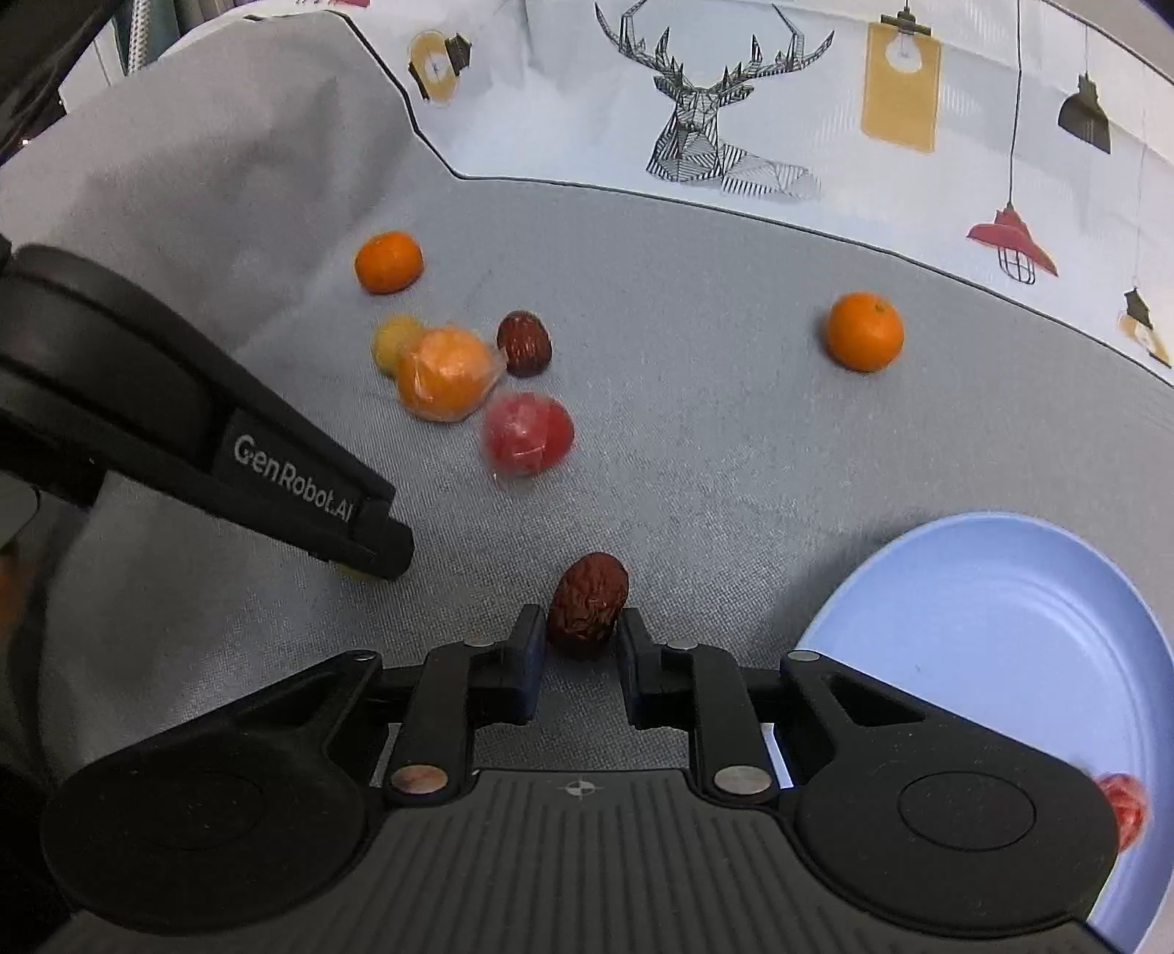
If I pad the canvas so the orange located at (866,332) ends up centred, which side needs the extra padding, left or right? right
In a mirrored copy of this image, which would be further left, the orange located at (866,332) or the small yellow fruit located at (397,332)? the orange
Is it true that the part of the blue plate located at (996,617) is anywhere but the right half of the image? no
